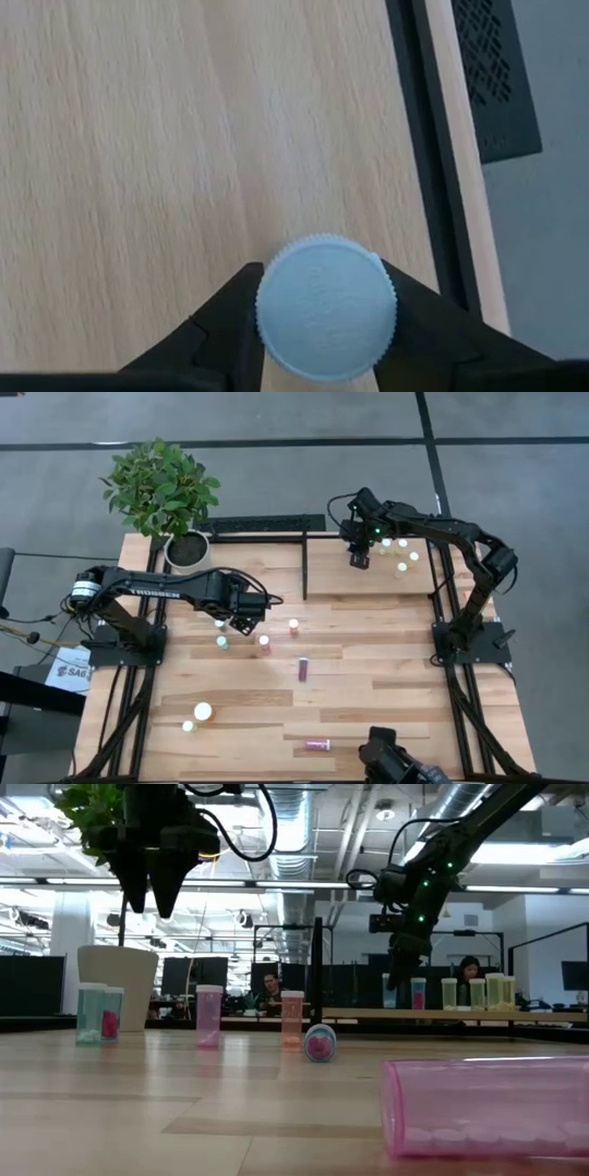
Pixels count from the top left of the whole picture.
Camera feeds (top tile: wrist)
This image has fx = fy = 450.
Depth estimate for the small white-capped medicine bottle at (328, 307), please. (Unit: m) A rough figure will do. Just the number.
0.08
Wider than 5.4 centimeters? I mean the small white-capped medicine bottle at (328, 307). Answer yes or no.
No
